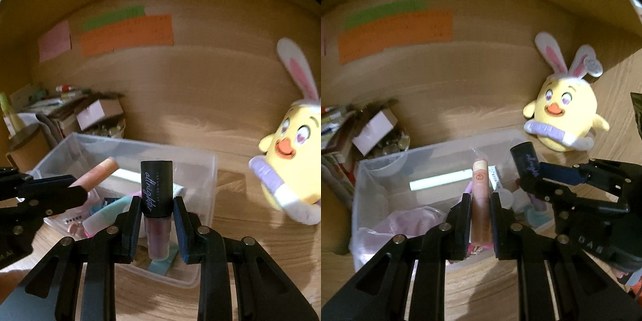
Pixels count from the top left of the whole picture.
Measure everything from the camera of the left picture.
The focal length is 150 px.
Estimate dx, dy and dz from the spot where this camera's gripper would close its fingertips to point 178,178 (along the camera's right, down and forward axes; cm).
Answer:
(3.2, -1.1, 11.1)

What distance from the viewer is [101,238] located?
0.07 metres

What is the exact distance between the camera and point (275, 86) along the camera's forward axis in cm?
18.8

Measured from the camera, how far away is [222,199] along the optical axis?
22.4 centimetres

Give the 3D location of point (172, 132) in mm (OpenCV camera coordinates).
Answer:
(26, -59, 322)

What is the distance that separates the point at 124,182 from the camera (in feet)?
0.85

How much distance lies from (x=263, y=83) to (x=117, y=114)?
0.29 metres

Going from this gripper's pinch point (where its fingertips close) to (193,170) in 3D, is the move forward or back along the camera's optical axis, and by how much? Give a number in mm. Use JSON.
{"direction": "forward", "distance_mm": 89}

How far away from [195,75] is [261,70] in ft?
0.40

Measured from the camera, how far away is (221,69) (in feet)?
0.69

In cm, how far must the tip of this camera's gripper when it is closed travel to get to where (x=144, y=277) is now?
10.3

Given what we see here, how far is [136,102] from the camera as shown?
30.1cm

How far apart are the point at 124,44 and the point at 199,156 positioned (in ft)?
0.81

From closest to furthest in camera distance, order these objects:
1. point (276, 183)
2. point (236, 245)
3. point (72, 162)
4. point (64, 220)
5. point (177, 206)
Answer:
point (236, 245) → point (177, 206) → point (276, 183) → point (64, 220) → point (72, 162)

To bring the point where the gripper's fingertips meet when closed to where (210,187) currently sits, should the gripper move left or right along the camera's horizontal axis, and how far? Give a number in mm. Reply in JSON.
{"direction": "right", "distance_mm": 57}

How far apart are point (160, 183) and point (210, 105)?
212 mm

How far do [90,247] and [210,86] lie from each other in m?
0.28

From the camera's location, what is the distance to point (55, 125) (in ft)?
0.83

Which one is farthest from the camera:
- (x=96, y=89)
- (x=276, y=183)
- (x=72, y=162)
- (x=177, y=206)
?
(x=96, y=89)

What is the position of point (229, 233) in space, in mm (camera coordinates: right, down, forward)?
(97, 100, 180)

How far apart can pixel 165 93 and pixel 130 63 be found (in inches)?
3.68

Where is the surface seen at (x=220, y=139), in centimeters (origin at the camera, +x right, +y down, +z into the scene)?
(12.3, -4.5, 29.6)

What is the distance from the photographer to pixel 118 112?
0.30 m

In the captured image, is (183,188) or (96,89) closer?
(183,188)

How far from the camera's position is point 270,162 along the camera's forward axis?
181 mm

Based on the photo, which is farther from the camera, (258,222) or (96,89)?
(96,89)

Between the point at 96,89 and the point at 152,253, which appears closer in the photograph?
the point at 152,253
